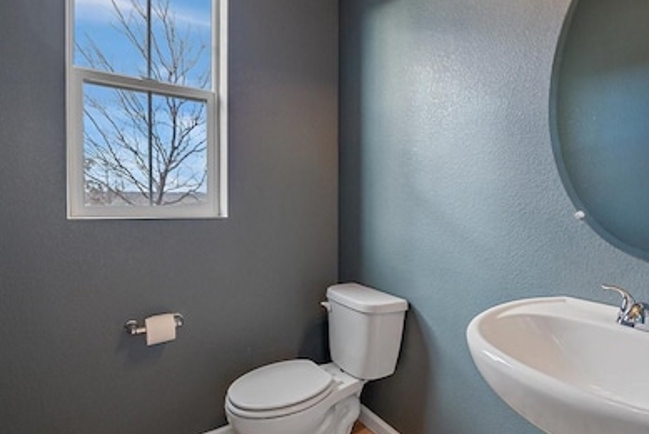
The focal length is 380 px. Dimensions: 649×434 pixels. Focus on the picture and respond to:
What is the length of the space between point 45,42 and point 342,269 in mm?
1467

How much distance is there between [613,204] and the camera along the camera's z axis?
0.88 m

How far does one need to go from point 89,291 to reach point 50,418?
46 centimetres

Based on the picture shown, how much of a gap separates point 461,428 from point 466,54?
4.48 feet

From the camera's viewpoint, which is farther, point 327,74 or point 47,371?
point 327,74

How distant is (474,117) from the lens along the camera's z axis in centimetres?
124

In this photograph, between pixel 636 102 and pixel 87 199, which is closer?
pixel 636 102

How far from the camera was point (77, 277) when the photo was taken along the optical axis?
158 cm

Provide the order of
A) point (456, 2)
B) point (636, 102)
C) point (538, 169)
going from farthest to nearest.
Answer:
point (456, 2)
point (538, 169)
point (636, 102)

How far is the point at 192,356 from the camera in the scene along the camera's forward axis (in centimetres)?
176

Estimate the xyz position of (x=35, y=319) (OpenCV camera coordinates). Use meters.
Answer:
(-0.98, 0.36, 1.53)

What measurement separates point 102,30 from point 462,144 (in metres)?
1.48

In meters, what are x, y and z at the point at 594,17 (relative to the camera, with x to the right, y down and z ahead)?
(0.75, -0.55, 0.92)

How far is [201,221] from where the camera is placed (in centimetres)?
177

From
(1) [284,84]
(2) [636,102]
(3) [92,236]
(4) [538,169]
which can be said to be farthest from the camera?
(1) [284,84]

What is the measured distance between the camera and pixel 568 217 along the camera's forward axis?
3.16 feet

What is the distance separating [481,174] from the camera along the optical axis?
1221 mm

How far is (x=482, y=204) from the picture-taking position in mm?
1216

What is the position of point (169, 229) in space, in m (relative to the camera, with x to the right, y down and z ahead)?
(-0.61, 0.06, 1.72)

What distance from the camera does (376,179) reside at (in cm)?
176

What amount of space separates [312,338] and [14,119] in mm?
1454

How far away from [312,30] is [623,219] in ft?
5.45

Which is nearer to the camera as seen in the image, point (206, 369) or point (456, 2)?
point (456, 2)
